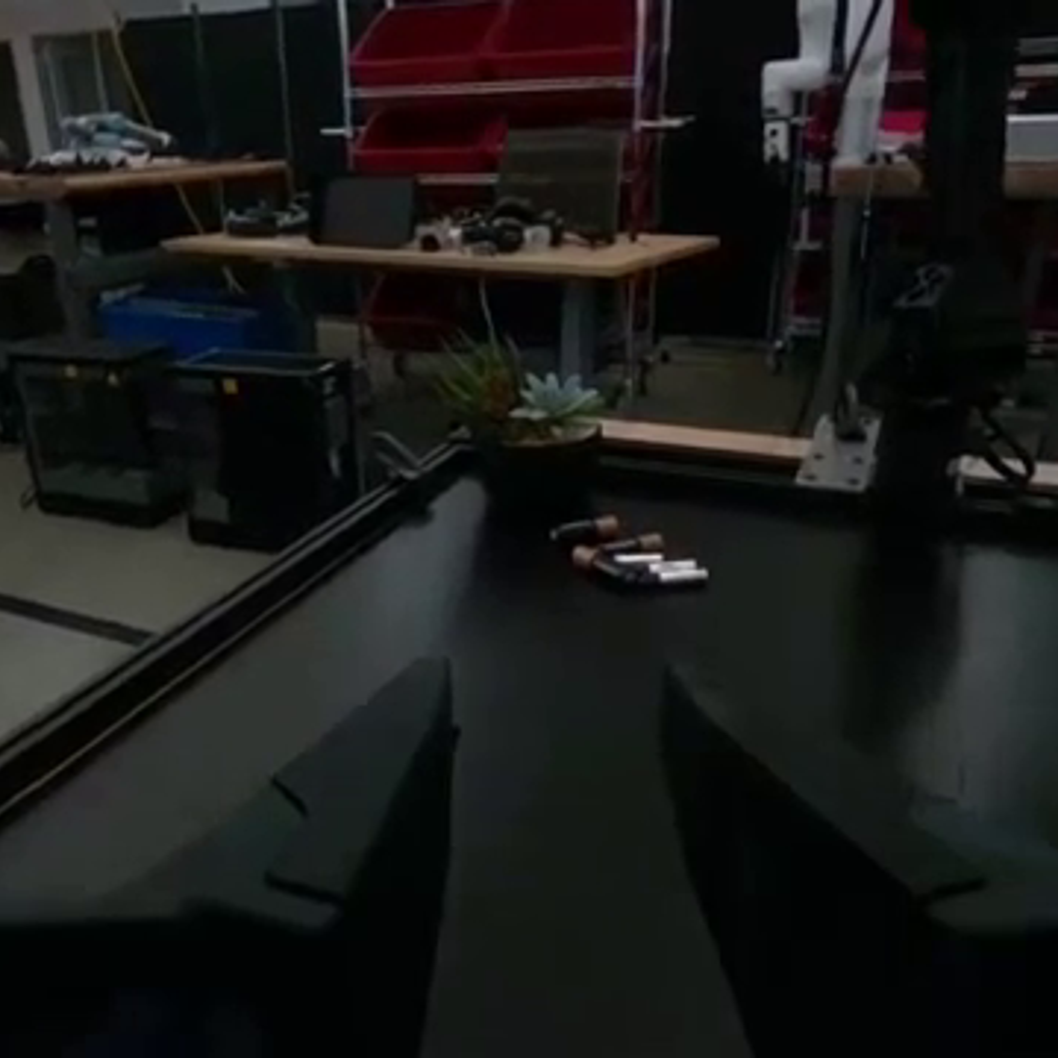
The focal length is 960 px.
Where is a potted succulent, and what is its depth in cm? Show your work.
Location: (530, 415)
Edges: (456, 415), (595, 462)
Size in the image = √((595 - 456)² + (462 - 415)²) = 147 px
Actual size ≈ 10.9 cm
Depth = focal length · actual size / size in the image = 960 · 10.9 / 147 = 71.2 cm
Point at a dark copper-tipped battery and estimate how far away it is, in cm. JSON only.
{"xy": [595, 530], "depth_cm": 67.4}
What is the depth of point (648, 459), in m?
0.796
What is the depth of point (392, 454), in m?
0.774
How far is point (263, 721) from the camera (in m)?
0.486
